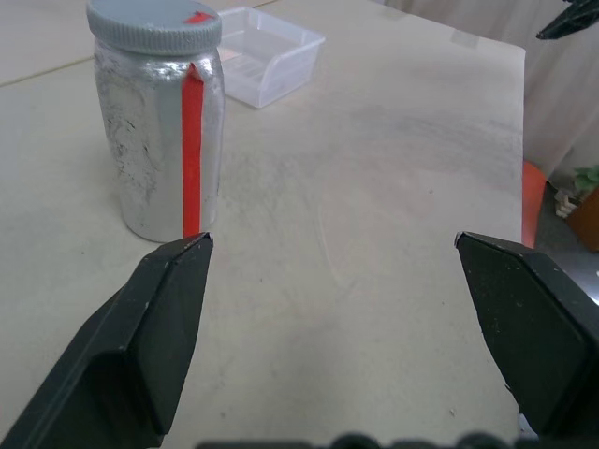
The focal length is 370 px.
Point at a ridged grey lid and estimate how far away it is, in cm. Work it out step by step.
Position in the image: (151, 27)
Edge pixels: (90, 27), (221, 27)
Size in pixels = 221 - 90 = 131 px
Physical size ≈ 4.9 cm
Distance from the camera = focal length × physical size / size in pixels = 370 × 4.9 / 131 = 13.8 cm
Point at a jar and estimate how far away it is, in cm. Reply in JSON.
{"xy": [159, 70], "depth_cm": 14.2}
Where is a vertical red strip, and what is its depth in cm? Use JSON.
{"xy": [192, 93], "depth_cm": 15.1}
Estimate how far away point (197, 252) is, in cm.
8.9
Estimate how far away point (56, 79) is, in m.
0.284
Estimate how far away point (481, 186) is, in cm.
29.4
